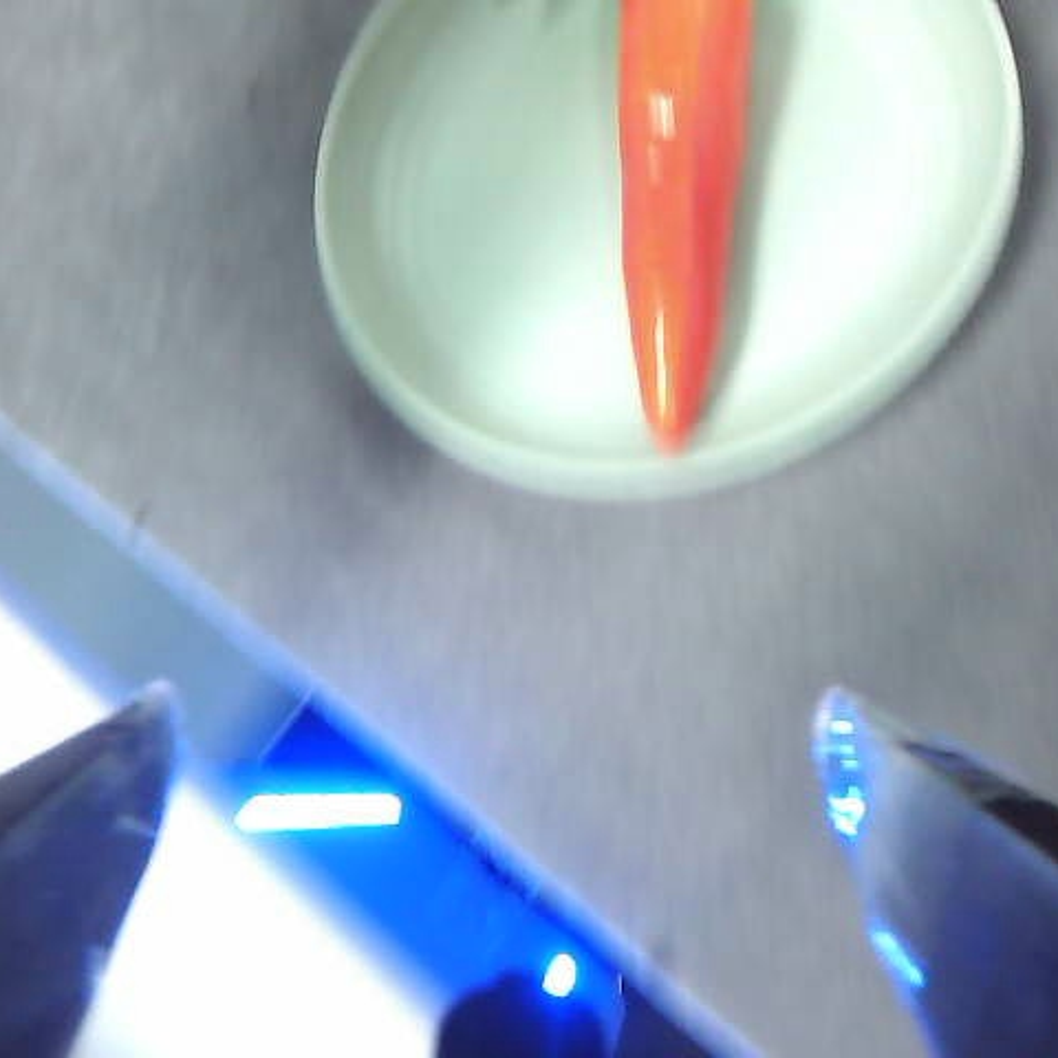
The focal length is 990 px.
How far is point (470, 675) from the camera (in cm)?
29.9
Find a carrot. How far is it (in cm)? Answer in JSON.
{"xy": [686, 49], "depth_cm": 27.0}
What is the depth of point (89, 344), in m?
0.356
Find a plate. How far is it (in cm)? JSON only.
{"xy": [470, 142], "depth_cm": 32.6}
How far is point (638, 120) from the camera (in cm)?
27.5
